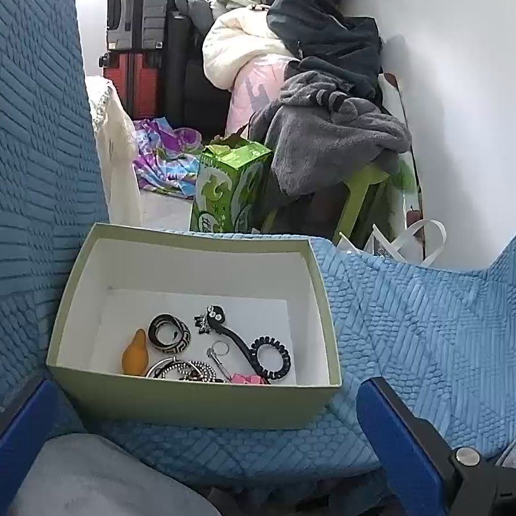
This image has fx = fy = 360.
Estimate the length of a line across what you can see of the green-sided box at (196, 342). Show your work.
True size: about 19.3 cm
Edge pixels: (190, 425), (204, 236)
Size in the image = sqrt((204 - 190)^2 + (425 - 236)^2) = 190 px
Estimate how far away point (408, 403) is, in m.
0.364
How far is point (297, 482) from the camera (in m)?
0.320
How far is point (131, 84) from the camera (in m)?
1.395
